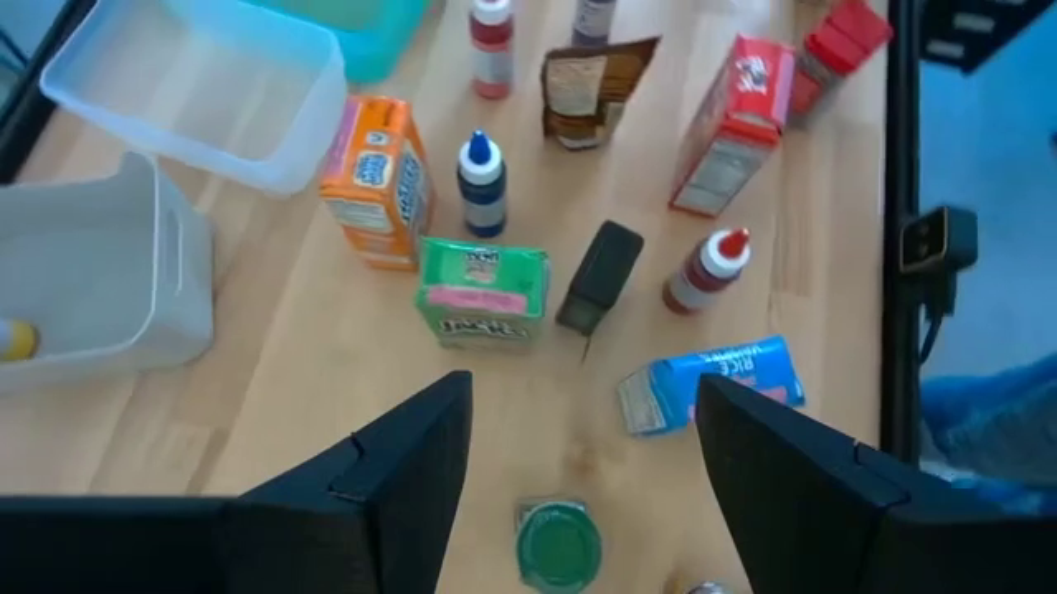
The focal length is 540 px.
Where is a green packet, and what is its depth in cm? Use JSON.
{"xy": [483, 281], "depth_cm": 29.3}
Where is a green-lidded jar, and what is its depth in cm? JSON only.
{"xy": [559, 538], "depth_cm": 27.3}
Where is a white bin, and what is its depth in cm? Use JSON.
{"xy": [104, 238], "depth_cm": 41.5}
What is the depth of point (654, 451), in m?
0.394
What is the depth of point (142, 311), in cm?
40.1
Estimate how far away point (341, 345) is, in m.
0.405
